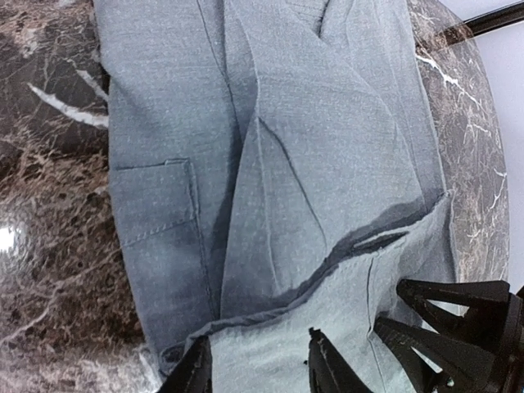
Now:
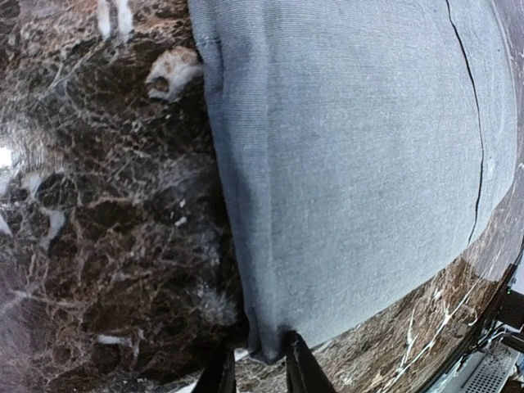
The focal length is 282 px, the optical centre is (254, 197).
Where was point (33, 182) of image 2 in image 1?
out of view
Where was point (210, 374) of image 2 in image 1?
on the gripper
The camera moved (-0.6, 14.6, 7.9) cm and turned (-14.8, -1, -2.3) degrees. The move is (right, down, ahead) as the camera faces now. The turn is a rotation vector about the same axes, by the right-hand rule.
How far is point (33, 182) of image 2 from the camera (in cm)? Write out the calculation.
Same point in image 1: out of view, so can't triangulate
Depth: about 5.6 cm
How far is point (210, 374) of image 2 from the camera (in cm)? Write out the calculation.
Same point in image 1: it moves with the camera, so can't triangulate
Depth: about 6.8 cm
